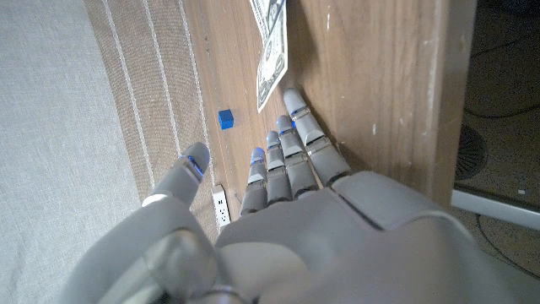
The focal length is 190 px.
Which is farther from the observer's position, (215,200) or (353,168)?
(215,200)

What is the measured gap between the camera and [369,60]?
0.339 feet

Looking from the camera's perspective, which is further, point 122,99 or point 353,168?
point 122,99

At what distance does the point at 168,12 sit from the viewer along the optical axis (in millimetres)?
627

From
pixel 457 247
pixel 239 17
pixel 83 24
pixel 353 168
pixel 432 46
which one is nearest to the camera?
pixel 457 247

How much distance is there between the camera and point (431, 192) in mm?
92

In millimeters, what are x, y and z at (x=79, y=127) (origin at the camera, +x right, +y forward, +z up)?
(-579, 588, 81)

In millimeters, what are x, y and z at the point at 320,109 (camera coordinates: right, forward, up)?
(41, 144, 33)

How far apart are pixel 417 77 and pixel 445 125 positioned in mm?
23

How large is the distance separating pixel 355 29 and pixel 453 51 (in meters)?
0.047

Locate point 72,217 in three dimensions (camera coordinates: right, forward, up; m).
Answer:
(-0.628, 0.616, -0.183)

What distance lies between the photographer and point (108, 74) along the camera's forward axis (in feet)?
1.951

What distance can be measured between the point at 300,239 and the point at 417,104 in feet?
0.260

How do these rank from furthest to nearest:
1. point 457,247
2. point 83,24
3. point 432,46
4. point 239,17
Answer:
point 83,24 > point 239,17 > point 432,46 > point 457,247

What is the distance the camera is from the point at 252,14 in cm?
21.3

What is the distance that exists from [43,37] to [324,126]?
81.9 centimetres

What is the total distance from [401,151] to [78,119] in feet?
2.681

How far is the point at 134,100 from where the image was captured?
0.631m

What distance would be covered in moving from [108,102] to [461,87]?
2.622 feet

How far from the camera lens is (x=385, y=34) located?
9.3 cm

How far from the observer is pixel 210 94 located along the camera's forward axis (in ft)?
1.795

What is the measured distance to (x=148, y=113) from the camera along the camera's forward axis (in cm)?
65.3

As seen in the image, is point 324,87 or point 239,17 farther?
point 239,17
